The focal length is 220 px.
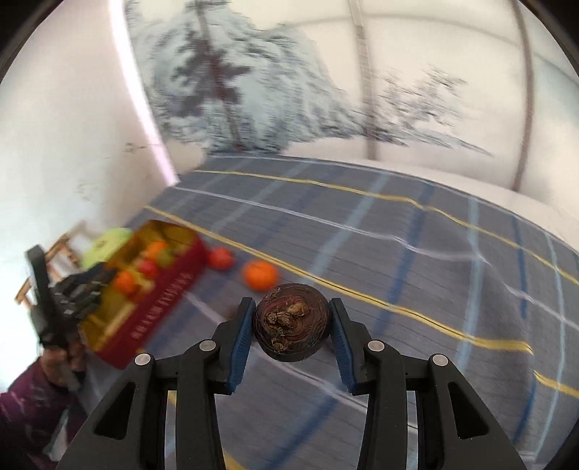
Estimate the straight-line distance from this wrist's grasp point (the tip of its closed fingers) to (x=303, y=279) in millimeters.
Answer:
156

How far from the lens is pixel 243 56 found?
52.8cm

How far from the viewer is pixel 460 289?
216mm

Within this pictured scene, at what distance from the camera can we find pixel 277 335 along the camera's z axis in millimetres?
98

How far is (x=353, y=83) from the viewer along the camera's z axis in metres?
0.50

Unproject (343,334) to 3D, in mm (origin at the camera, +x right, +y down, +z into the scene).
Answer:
(23, 38, 88)

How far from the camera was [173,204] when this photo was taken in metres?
0.54

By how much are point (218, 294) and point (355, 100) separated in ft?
2.05

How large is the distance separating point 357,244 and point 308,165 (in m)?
0.32

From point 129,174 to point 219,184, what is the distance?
29.80 inches

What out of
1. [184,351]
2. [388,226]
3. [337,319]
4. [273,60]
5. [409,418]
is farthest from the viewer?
[273,60]

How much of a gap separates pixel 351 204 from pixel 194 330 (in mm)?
327

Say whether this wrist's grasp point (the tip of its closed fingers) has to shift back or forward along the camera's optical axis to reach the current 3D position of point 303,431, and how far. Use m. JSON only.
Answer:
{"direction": "forward", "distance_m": 0.019}

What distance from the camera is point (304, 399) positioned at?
17.2 centimetres

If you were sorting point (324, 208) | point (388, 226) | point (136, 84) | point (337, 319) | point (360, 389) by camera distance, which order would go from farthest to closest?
1. point (136, 84)
2. point (324, 208)
3. point (388, 226)
4. point (337, 319)
5. point (360, 389)

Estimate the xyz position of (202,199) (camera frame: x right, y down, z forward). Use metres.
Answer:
(-0.216, -0.114, 0.515)

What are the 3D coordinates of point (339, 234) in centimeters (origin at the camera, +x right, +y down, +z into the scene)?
(7.5, -1.5, 33.2)

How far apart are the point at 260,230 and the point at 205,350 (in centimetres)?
30.9

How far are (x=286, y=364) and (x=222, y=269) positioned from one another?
0.568 ft

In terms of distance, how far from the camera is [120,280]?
0.985 feet

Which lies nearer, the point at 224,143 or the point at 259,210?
the point at 259,210

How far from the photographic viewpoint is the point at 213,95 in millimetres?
668

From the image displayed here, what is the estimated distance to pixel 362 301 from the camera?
24.3 centimetres

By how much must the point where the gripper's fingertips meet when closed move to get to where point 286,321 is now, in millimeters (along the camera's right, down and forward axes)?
(-3, -1, -30)

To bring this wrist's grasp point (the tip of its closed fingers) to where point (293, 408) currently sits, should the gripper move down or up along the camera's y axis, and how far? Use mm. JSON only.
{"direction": "down", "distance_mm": 116}

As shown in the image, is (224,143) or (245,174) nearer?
(245,174)

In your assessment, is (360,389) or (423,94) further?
(423,94)
